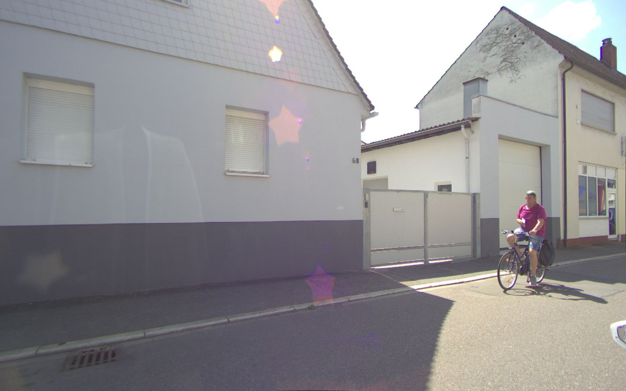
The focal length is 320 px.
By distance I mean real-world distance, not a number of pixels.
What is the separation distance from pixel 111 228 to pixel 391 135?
9.88 meters

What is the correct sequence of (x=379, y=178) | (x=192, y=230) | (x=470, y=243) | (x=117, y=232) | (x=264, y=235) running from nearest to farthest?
(x=117, y=232), (x=192, y=230), (x=264, y=235), (x=470, y=243), (x=379, y=178)

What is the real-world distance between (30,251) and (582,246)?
15832 millimetres

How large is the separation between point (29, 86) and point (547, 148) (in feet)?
48.7

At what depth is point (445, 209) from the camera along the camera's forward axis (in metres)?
9.15

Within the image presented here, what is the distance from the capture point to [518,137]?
11.1 m

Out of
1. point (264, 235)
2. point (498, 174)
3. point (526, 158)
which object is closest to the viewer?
point (264, 235)

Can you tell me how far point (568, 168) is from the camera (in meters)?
12.8

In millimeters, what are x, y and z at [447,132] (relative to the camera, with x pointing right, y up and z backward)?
(4391, 2082, -10671)

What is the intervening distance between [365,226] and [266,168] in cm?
280

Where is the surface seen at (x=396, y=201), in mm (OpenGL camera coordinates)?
(2083, -99, -8270)

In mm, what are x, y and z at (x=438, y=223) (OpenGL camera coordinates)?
(3443, -692, -8989)

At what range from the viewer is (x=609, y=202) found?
15.1 metres

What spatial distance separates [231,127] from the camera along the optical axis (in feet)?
20.8

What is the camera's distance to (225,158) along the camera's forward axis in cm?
632

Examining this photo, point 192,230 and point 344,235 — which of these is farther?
point 344,235

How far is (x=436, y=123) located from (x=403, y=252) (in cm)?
458

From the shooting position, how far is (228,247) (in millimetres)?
6061

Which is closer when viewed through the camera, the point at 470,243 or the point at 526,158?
the point at 470,243

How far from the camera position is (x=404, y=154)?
12317 millimetres

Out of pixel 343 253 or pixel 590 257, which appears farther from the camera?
pixel 590 257

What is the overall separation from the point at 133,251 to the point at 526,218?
24.6 ft

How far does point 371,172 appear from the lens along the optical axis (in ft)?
45.6
